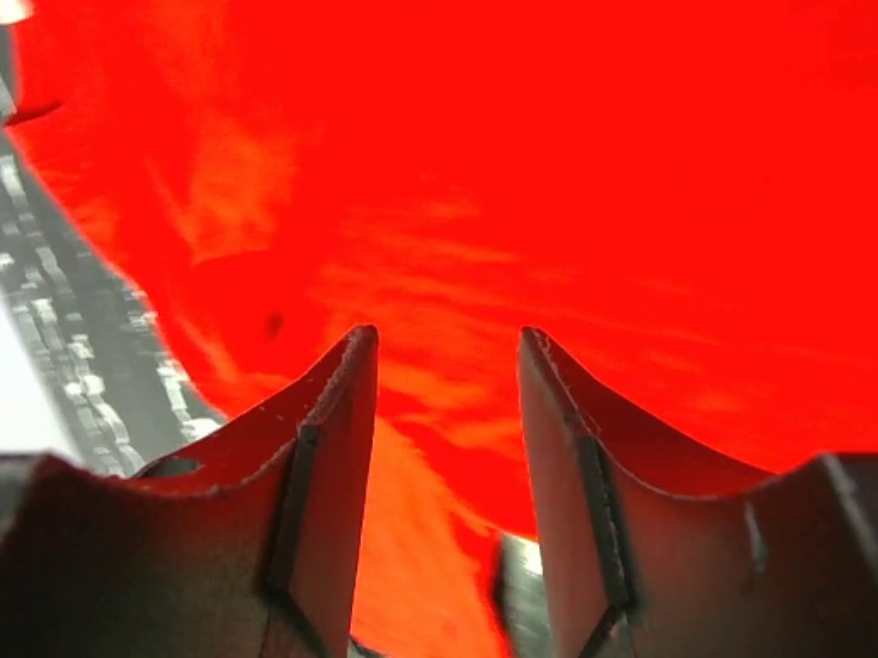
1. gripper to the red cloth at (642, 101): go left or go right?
Right.
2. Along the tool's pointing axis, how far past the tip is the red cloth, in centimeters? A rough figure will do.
Roughly 5cm.
